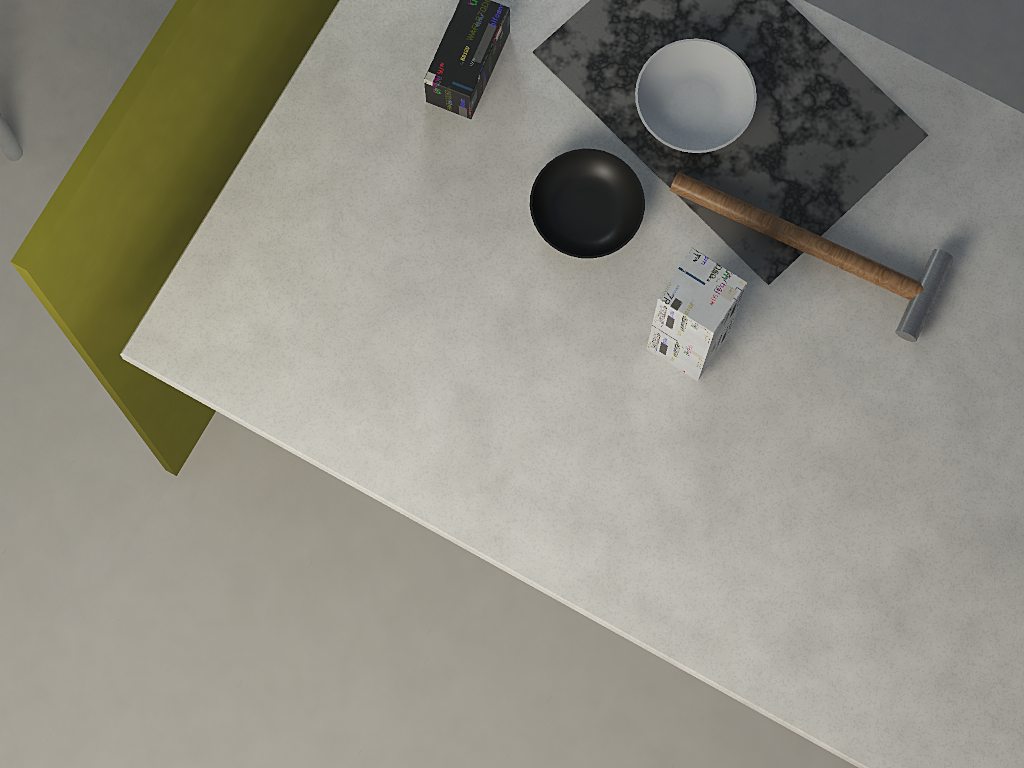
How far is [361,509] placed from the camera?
347.3 cm

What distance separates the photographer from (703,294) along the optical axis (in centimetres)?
247.8

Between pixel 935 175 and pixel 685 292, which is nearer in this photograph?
pixel 685 292

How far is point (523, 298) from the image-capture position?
8.867 ft

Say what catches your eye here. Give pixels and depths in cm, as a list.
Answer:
- bowl (695, 95): 275.5 cm
- box (467, 56): 269.3 cm

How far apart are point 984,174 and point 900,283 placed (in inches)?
7.19

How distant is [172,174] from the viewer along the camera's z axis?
106.70 inches

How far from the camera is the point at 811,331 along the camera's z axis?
269.3 cm

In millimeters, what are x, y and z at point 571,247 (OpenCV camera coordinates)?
(70, -160, 2702)

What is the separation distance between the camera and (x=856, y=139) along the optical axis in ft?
9.01

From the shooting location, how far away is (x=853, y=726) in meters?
2.58

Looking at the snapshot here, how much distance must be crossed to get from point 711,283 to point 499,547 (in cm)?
40.4

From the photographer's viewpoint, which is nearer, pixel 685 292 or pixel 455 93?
pixel 685 292

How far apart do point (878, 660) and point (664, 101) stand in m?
0.71

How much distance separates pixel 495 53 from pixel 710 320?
0.48 meters

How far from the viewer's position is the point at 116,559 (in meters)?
3.46

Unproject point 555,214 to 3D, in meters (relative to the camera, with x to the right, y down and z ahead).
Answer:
(0.052, -0.201, 2.722)
